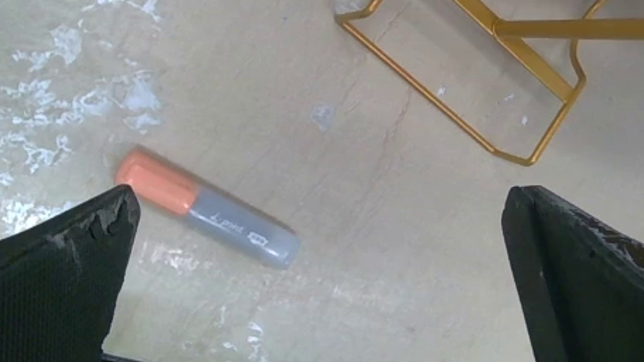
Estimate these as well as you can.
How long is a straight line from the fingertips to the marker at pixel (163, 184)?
Something like 0.226 m.

